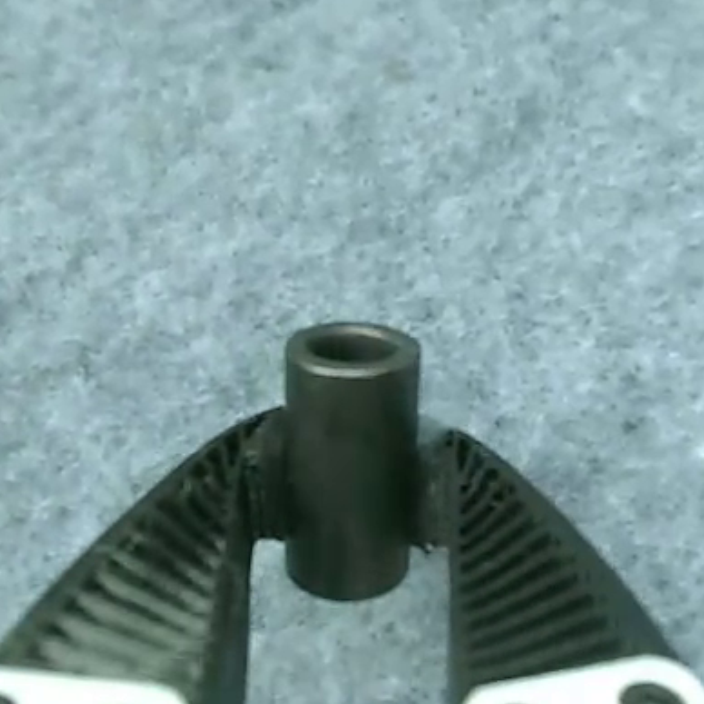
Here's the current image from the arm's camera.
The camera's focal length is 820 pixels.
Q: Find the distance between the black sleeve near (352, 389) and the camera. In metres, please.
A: 0.103m
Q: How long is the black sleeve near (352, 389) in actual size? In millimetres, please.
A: 39mm
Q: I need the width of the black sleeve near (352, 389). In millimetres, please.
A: 19mm
